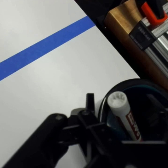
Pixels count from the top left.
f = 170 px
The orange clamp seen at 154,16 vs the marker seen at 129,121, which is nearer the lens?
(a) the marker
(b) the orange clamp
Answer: (a) the marker
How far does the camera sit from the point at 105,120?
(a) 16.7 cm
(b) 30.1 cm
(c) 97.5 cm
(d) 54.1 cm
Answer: (a) 16.7 cm
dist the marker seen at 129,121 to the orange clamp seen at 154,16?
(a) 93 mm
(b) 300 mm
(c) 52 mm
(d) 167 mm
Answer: (d) 167 mm
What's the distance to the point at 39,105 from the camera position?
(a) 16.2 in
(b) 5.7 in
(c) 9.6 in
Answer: (c) 9.6 in
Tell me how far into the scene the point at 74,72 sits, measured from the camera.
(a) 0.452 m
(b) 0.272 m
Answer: (b) 0.272 m
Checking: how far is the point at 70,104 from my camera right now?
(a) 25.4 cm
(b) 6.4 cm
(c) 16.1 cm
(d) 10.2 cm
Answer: (a) 25.4 cm
